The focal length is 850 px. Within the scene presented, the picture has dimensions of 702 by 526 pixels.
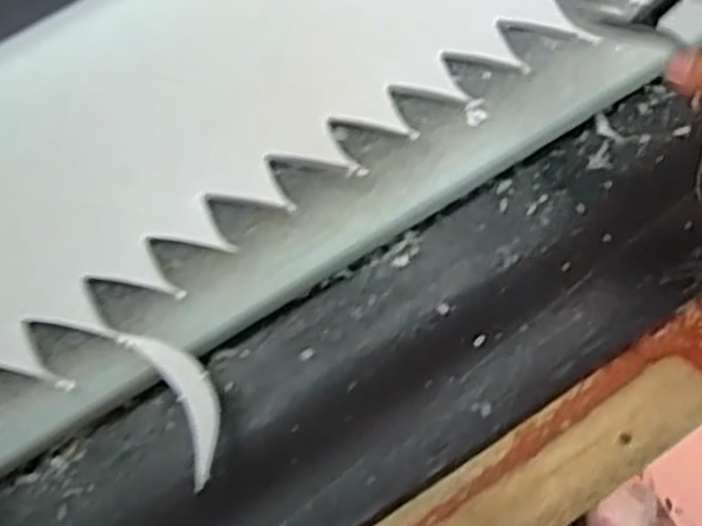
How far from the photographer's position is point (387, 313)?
1.768 ft

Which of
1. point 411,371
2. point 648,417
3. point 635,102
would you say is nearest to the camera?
point 648,417

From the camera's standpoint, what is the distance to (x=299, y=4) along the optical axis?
2.034 ft

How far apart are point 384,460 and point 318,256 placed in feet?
0.422

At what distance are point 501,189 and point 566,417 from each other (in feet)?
0.504

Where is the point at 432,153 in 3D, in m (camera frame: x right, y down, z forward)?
(0.051, -0.069, 0.526)

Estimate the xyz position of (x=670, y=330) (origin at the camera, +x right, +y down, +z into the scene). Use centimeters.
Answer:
(19.5, 4.1, 51.1)

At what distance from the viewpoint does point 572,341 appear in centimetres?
50.2

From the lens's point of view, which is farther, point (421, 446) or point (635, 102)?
point (635, 102)

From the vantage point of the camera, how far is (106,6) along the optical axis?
56.3cm

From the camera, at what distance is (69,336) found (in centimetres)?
50.7

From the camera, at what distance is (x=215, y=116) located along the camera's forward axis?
0.656 metres

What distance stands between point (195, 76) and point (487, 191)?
0.773 ft

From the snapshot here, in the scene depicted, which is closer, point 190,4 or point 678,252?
point 678,252

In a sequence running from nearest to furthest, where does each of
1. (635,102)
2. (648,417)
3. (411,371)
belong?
1. (648,417)
2. (411,371)
3. (635,102)

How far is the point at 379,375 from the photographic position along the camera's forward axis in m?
0.523

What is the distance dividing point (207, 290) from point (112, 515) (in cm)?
14.0

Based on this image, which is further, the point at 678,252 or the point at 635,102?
the point at 635,102

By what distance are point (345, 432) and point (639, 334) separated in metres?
0.186

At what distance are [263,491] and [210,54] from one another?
0.315 metres

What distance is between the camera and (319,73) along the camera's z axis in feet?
2.138

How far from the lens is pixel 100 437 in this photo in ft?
1.718

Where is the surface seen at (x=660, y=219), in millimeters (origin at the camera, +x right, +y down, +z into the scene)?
(197, -27, 529)
